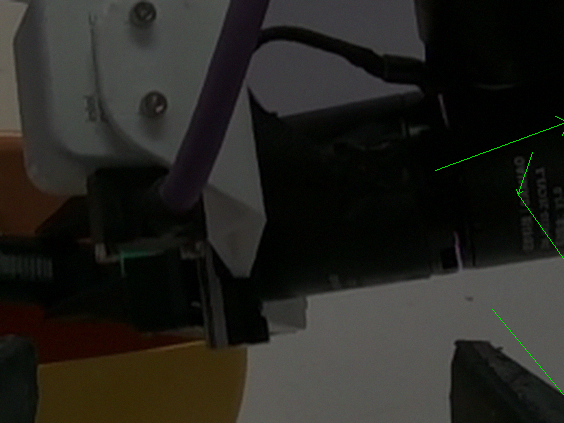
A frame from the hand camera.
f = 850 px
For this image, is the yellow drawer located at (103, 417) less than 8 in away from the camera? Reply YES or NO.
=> NO
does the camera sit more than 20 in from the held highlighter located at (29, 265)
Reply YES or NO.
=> NO
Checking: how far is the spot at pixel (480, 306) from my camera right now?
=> 28.2 in
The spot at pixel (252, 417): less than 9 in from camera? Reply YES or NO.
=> NO
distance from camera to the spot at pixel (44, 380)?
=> 14.0 in
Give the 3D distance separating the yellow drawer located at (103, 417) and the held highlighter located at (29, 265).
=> 4.1 in
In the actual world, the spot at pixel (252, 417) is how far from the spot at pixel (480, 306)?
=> 9.5 in
